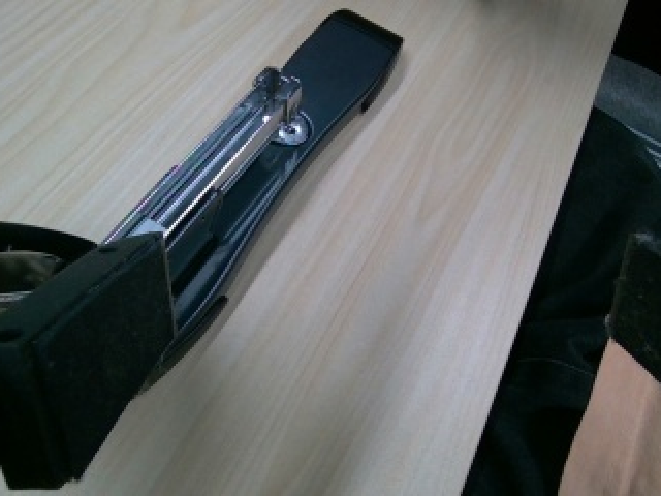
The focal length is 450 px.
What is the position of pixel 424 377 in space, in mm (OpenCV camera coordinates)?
(41, 57, 194)

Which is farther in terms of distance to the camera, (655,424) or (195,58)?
(195,58)

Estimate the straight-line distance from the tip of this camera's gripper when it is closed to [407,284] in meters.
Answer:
0.105

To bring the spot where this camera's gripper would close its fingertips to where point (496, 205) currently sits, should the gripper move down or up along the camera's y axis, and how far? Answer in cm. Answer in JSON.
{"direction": "up", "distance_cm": 2.5}

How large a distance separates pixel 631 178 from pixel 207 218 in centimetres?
26.2

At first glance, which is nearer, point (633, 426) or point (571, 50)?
point (633, 426)

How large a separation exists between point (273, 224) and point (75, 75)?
0.447 ft

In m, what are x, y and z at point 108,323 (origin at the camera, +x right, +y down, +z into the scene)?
(-0.033, 0.011, 0.070)

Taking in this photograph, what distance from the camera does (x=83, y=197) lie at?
0.216 metres

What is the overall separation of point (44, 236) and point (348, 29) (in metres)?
0.199

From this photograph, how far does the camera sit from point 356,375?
0.192 m

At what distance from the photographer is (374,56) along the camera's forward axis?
9.97 inches

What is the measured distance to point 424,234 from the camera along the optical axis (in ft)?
0.739

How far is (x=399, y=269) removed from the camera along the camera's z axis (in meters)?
0.215

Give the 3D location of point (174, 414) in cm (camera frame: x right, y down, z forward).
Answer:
(-6.1, 6.5, 17.9)

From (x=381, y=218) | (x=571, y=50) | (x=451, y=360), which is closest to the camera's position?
(x=451, y=360)

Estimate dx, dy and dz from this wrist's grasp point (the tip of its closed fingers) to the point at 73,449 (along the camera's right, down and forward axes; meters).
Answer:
(-0.052, 0.025, -0.049)

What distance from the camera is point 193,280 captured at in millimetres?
189

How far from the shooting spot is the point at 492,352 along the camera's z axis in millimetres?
202

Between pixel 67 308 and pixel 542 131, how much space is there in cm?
27.3

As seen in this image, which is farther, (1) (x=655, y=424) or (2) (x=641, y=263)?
(1) (x=655, y=424)

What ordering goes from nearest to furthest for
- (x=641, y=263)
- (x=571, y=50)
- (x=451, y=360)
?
(x=641, y=263)
(x=451, y=360)
(x=571, y=50)

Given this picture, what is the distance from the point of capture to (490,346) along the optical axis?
0.203m

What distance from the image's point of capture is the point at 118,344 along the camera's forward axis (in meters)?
0.073

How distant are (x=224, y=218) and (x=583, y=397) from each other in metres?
0.183

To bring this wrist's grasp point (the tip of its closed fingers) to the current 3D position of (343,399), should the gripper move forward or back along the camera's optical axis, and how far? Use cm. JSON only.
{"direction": "forward", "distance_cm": 7.7}
